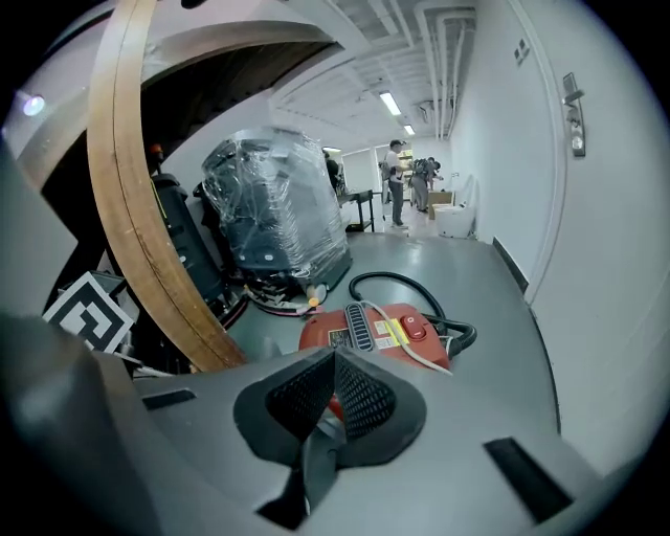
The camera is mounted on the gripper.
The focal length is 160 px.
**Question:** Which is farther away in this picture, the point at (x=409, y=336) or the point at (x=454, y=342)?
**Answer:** The point at (x=454, y=342).

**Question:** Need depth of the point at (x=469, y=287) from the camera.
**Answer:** 85.9 centimeters.

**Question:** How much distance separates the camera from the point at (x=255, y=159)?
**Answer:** 57.9 centimeters.

